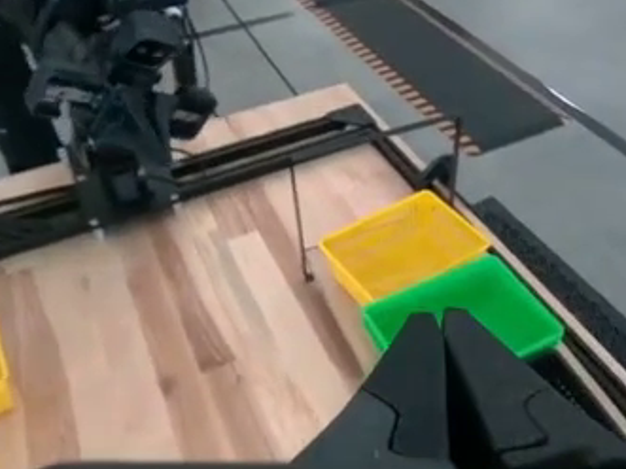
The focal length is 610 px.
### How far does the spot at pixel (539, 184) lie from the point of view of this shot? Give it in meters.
2.147 meters

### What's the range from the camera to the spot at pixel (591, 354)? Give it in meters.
0.632 meters

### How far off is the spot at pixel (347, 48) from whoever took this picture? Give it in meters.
2.983 meters

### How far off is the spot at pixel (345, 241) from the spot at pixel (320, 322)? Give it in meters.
0.102 meters

